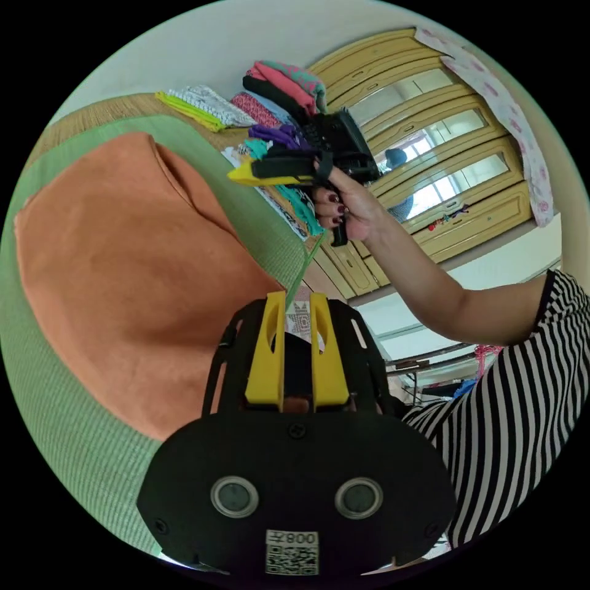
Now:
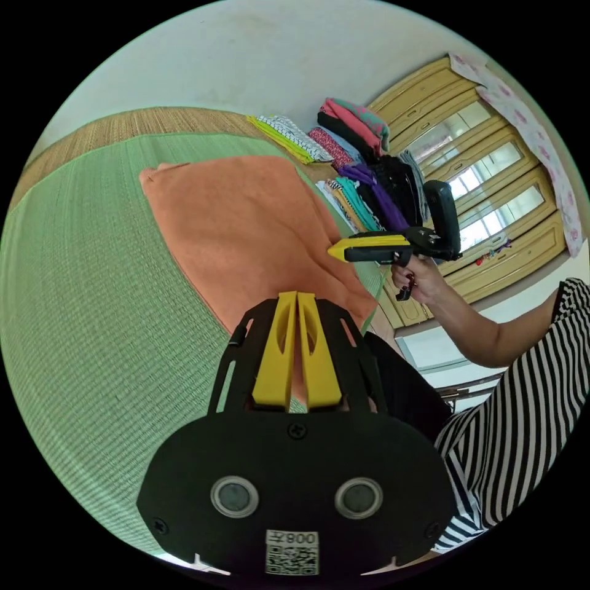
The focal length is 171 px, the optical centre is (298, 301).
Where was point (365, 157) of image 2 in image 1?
[297, 118]
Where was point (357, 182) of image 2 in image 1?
[270, 142]
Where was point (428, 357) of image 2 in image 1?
[382, 325]
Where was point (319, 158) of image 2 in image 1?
[233, 123]
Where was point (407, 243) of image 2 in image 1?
moved
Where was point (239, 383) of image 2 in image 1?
on the gripper
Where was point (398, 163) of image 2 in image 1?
[331, 121]
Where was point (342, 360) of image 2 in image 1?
on the gripper
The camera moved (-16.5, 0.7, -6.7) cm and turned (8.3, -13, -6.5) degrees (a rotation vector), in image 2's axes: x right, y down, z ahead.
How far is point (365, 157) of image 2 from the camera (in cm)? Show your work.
Match in image 1: (297, 118)
Lens distortion: too large to triangulate
Depth by eye ~ 78.9 cm
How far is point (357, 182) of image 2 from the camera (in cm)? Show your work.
Match in image 1: (270, 142)
Lens distortion: too large to triangulate
Depth by eye ~ 54.6 cm
